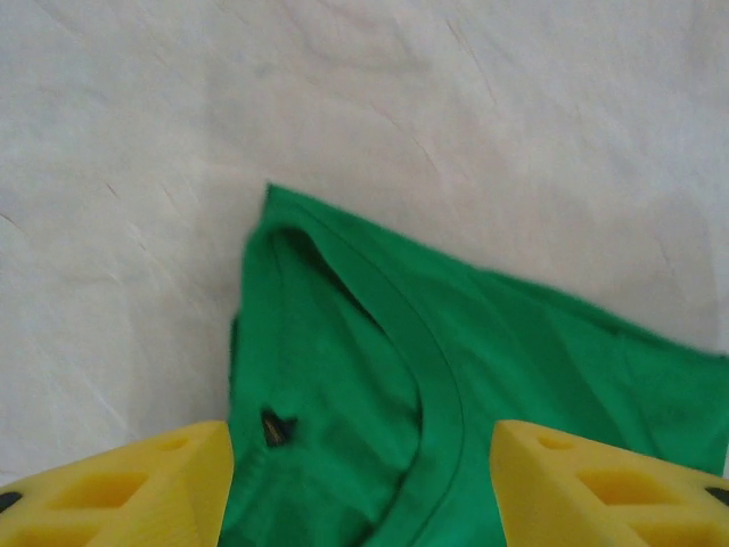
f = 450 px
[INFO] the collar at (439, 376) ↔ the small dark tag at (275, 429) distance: 0.082 m
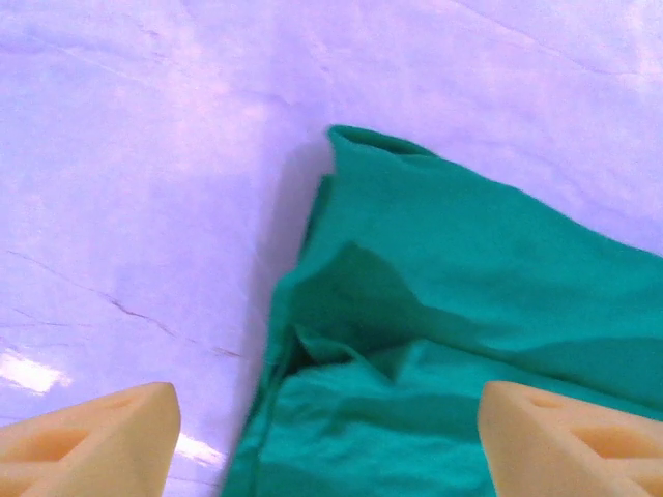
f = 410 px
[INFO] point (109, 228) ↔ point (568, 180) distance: 0.183 m
